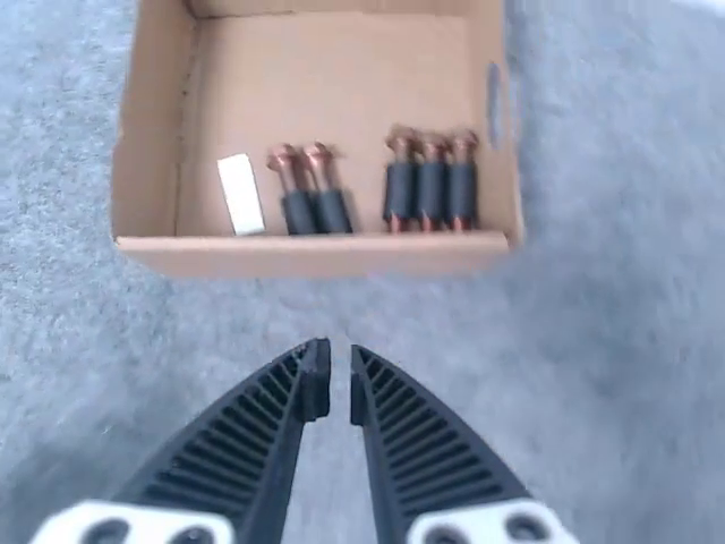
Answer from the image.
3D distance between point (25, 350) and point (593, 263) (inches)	13.2
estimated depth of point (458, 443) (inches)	3.8
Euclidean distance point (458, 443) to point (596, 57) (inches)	12.9
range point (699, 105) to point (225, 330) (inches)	13.0
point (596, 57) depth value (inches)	13.4
